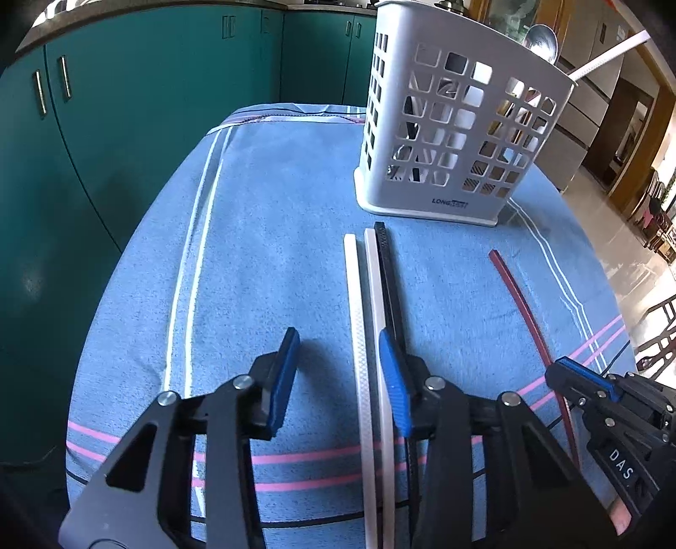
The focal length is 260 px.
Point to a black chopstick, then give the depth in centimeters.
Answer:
(390, 278), 15.9 centimeters

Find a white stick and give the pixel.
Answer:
(609, 57)

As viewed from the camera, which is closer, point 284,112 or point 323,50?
point 284,112

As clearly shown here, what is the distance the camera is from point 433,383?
0.252 feet

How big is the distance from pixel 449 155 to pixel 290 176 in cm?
13.1

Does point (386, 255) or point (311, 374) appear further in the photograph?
point (386, 255)

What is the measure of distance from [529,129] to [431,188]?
0.305 feet

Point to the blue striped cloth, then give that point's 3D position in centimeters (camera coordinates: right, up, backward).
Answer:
(275, 220), at (-4.5, 3.5, -18.1)

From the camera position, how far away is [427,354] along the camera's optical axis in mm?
134

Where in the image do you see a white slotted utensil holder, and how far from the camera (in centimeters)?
(460, 126), 13.5 centimeters

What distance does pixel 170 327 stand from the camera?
12.4 cm

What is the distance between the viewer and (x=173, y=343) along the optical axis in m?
0.119

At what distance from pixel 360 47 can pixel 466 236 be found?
160.2cm

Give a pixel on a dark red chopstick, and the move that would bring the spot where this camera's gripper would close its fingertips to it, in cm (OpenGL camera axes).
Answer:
[519,295], offset (14.0, 1.4, -3.3)

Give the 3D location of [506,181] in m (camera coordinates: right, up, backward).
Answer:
(0.135, 0.070, -0.169)

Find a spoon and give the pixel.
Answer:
(540, 40)

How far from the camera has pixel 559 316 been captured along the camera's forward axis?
15.8 centimetres

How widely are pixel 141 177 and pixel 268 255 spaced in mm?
613

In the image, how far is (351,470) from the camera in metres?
0.094

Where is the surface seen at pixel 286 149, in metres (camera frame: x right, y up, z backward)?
(-0.052, 0.121, -0.241)

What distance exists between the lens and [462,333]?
14.4cm

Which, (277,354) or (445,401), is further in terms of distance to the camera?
(277,354)

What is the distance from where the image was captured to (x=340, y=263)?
16.5 centimetres
